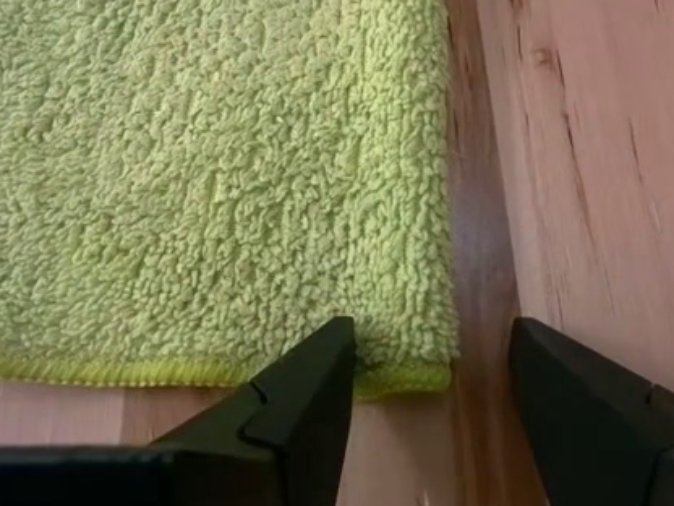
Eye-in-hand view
**Question:** between the spot at column 26, row 218 and the spot at column 337, row 440 which is further from camera
a: the spot at column 26, row 218
b: the spot at column 337, row 440
**Answer:** a: the spot at column 26, row 218

**Question:** How far does the spot at column 580, row 464 lie from the point of view of this shot?
a: 7 centimetres
b: 5 centimetres
**Answer:** a: 7 centimetres

**Question:** Let me know whether the spot at column 190, row 260 is farther from the camera than 20 centimetres.
a: No
b: Yes
**Answer:** a: No

**Question:** i need the depth for the spot at column 96, row 414
a: 12 centimetres
b: 7 centimetres
**Answer:** a: 12 centimetres

**Question:** Can you estimate how far the spot at column 580, row 464 is from the spot at column 190, row 260?
a: 16 centimetres
b: 9 centimetres
**Answer:** b: 9 centimetres

**Question:** Tell me how far into the scene the spot at column 284, row 143 sits, measured from the camera.
a: 58 centimetres
b: 27 centimetres
c: 13 centimetres
**Answer:** c: 13 centimetres

